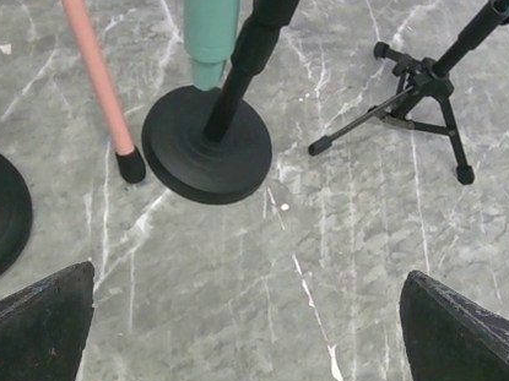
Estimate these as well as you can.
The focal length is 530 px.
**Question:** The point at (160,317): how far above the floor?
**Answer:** Its height is 0.0 centimeters.

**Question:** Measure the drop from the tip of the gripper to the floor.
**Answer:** The drop is 23.5 centimeters.

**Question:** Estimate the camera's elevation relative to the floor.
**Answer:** The camera is at 36.9 centimeters.

